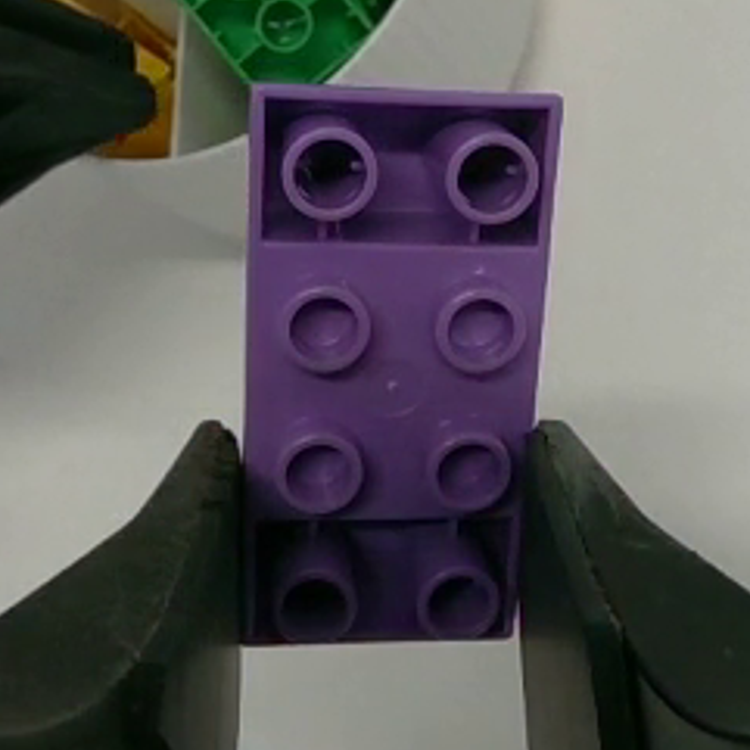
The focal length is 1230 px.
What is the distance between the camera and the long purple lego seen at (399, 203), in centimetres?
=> 13.3 cm
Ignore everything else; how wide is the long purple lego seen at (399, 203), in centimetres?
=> 3.2 cm
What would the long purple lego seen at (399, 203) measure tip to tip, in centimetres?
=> 6.3 cm
